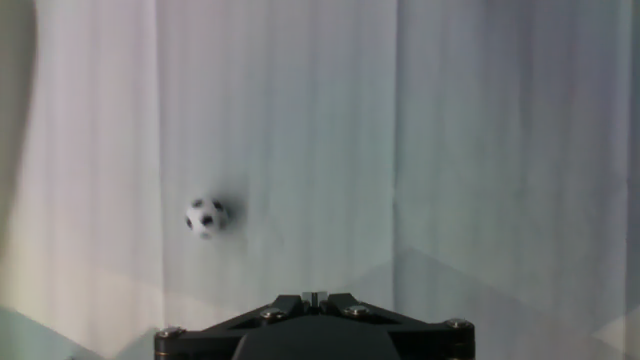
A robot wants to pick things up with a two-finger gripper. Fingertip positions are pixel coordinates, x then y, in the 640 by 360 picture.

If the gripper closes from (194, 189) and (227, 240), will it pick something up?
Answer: Yes

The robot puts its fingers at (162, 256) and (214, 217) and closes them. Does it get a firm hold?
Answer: No

